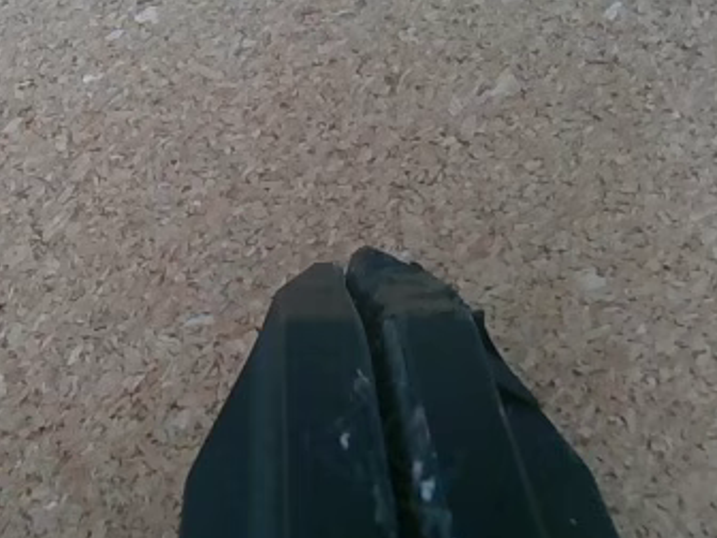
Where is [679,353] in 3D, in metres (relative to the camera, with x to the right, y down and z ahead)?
(0.037, 0.010, 0.103)

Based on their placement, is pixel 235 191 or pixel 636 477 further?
pixel 235 191

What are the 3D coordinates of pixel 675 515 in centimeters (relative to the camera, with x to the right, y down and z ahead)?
(3.3, 2.6, 9.2)

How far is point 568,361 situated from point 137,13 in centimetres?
9.2

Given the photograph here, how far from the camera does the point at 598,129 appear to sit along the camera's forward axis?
0.123 meters

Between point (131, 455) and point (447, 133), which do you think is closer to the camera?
point (131, 455)

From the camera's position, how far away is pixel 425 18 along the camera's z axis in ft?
0.451

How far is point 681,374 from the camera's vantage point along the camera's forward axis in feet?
0.332

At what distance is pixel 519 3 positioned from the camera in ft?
0.456

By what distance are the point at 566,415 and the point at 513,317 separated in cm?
1.4

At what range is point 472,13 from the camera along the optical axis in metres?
0.138

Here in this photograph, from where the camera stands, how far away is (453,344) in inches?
3.02

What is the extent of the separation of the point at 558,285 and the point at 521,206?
1.3 centimetres

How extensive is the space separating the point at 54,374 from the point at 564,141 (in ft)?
0.250

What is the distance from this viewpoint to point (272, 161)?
0.397 feet

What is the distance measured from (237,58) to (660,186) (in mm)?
66

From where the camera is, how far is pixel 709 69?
0.129 m

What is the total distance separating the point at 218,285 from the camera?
109 millimetres

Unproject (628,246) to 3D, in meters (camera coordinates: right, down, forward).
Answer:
(0.034, -0.003, 0.111)

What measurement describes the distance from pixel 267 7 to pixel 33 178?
0.049 metres
